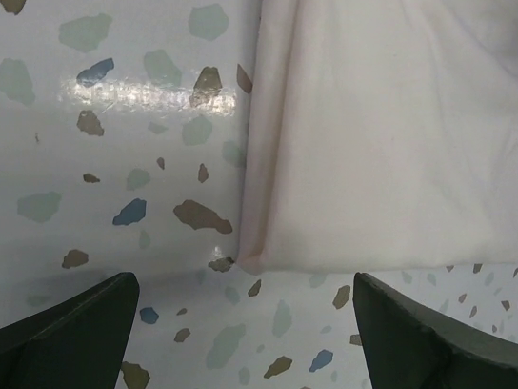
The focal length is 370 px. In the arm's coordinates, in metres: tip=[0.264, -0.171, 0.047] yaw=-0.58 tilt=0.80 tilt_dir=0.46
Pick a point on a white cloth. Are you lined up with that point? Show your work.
White cloth: pixel (407, 112)
Going straight down, the gripper lands at: (209, 257)
Offset right in the picture ≈ 0.103 m
Offset up in the picture ≈ 0.072 m
Picture right, in the arm's axes = (cos(yaw), sin(yaw)) = (cos(-0.58), sin(-0.58)) = (0.836, -0.548)
Picture up, in the arm's axes = (-sin(yaw), cos(yaw)) = (0.548, 0.836)
Move = offset right × picture right + offset up × picture up = 0.103 × (0.836, -0.548) + 0.072 × (0.548, 0.836) = (0.126, 0.004) m
Target = tip + move = (0.264, -0.171) + (0.126, 0.004) = (0.390, -0.167) m
Distance to move = √(0.126² + 0.004²) = 0.126 m
Lined up (within 0.02 m)? 0.126 ≥ 0.02, so no
